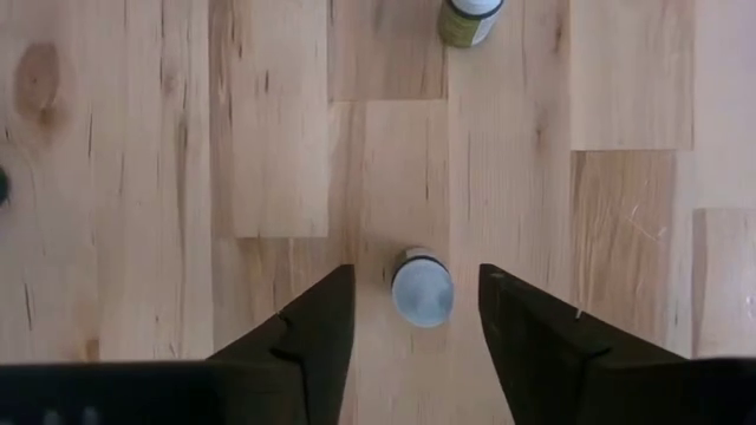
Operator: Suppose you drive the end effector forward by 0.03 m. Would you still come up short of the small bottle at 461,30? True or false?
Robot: True.
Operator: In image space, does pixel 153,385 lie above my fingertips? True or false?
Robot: False.
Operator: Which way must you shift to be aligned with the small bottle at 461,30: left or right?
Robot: Right.
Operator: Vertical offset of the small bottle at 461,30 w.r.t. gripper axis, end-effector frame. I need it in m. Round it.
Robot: Up: 0.07 m.
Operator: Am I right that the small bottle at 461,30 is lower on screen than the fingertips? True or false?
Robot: False.
